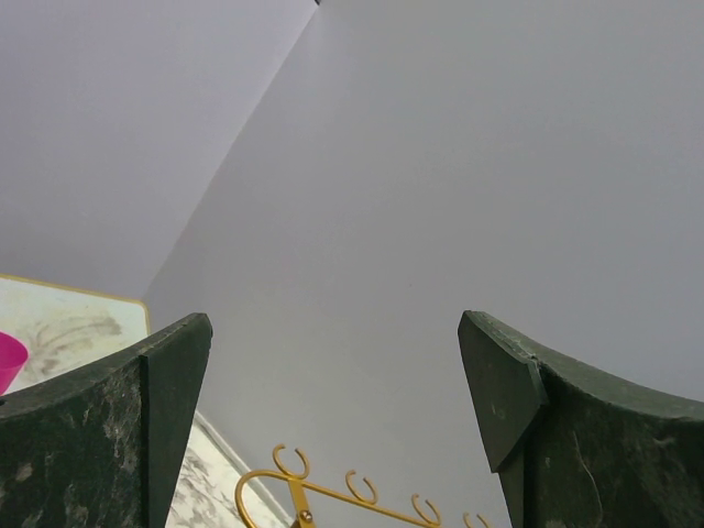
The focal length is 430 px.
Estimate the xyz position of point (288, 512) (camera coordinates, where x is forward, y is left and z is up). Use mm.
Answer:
(826, 126, -473)

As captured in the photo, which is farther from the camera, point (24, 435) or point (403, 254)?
point (403, 254)

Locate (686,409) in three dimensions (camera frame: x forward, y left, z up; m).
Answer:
(0.063, -0.049, -0.021)

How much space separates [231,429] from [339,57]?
85.1 cm

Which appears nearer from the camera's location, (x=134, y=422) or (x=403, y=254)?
(x=134, y=422)

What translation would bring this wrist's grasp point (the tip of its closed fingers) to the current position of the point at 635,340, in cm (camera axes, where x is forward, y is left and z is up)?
(51.3, -44.1, -9.7)

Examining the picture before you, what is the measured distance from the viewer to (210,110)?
0.957 metres

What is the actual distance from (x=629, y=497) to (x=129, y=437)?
3.73 inches

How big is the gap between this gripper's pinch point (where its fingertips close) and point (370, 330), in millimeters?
694

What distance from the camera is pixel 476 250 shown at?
2.561ft

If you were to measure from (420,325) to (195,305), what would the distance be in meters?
0.542

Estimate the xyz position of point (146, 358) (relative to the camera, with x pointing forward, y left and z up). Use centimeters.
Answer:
(10.1, 4.9, -2.2)

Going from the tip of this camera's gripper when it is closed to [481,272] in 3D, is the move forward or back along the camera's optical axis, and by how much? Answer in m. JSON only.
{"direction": "forward", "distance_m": 0.622}

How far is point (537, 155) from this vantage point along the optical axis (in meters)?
0.764

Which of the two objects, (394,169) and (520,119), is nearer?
(520,119)

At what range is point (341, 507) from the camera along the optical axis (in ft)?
2.608

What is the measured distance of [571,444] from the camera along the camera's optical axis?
0.077 m

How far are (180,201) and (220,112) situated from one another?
228 millimetres

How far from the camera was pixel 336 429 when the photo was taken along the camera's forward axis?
0.827 metres

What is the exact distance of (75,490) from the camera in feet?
0.245

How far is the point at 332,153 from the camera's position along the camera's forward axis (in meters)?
0.937

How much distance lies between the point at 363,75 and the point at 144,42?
17.03 inches

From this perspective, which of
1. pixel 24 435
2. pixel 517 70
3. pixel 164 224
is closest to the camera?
pixel 24 435

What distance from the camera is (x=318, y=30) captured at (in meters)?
1.012

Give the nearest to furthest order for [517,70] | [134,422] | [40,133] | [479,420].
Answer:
[134,422], [479,420], [40,133], [517,70]

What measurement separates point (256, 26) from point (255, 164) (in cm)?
29.4

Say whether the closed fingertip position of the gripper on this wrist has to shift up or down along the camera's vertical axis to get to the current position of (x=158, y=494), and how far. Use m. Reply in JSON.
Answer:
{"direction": "down", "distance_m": 0.039}
